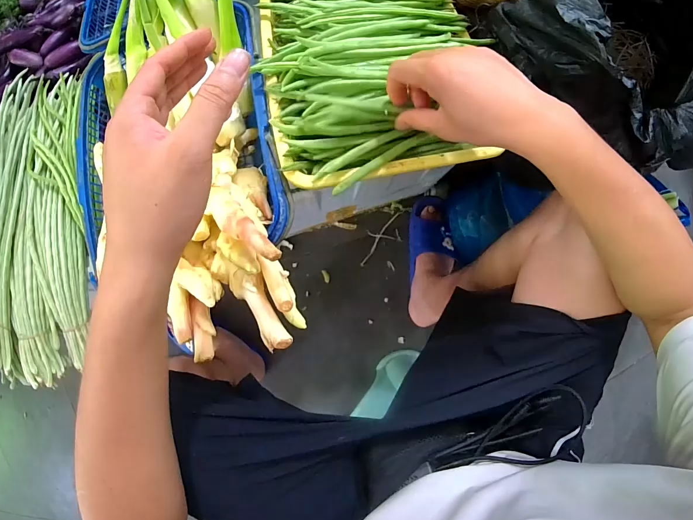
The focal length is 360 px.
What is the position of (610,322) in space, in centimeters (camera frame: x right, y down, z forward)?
(29.2, 6.8, 31.8)

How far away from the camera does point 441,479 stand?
1.053 feet

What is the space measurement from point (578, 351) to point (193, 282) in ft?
1.291

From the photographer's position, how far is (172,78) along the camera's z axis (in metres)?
0.202

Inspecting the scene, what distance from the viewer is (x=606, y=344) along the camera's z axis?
329 millimetres

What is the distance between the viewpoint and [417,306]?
72.9 centimetres

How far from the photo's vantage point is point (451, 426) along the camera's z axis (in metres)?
0.373

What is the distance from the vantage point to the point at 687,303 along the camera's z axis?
0.219 metres

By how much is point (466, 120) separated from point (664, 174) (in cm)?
117.1

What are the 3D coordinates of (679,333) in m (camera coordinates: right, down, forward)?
(0.296, 0.064, 0.214)

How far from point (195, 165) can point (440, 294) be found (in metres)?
0.573

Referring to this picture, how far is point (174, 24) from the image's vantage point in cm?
33.6

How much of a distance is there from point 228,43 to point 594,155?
1.312ft

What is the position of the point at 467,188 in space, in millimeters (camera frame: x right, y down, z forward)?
(257, -156, 733)

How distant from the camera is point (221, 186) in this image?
1.011 ft

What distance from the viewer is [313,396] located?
2.644 feet

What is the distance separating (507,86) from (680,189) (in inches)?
49.96

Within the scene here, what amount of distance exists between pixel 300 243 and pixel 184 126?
65.2cm
